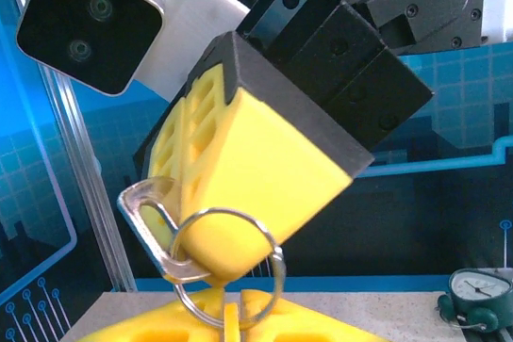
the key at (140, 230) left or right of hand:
left
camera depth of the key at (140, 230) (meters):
0.069
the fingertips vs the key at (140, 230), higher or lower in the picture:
lower
